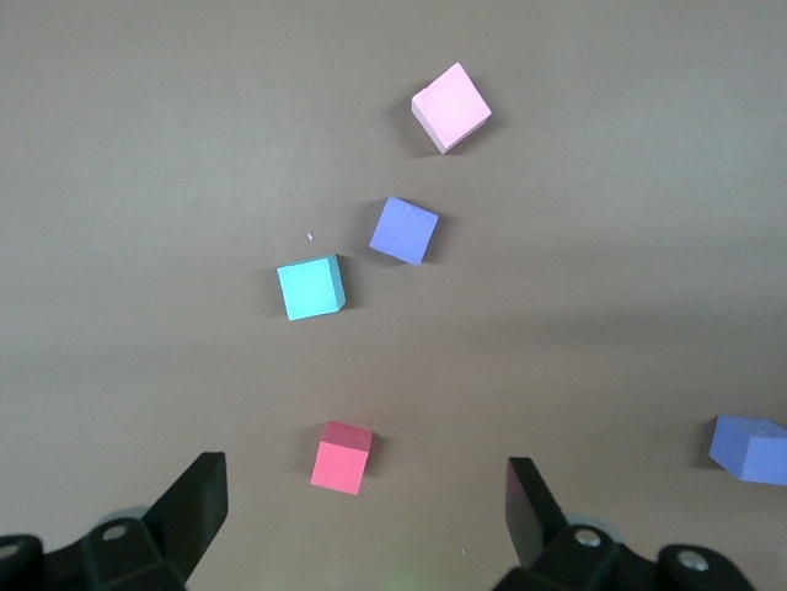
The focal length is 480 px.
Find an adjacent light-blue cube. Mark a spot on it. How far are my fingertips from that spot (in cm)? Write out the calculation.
Where the fingertips would meet: at (367, 481), depth ≈ 16.4 cm
Adjacent light-blue cube: at (406, 227), depth ≈ 52.3 cm
Ahead = object depth - fingertip depth = 52.3 - 16.4 = 35.9 cm
Right of the fingertips ≈ 2.0 cm
Down from the fingertips ≈ -14.3 cm
Distance = sqrt(ahead^2 + right^2 + down^2) = sqrt(35.9^2 + 2.0^2 + (-14.3)^2) = 38.7 cm
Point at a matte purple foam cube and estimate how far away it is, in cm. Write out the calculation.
Location: (449, 107)
Edges: (424, 127), (476, 88)
Size in the image = sqrt((476 - 424)^2 + (127 - 88)^2) = 65 px
True size ≈ 6.6 cm
Depth = focal length * true size / size in the image = 480 * 6.6 / 65 = 48.7 cm
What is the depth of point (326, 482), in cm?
58.8
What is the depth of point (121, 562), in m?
0.09
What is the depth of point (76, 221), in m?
0.59
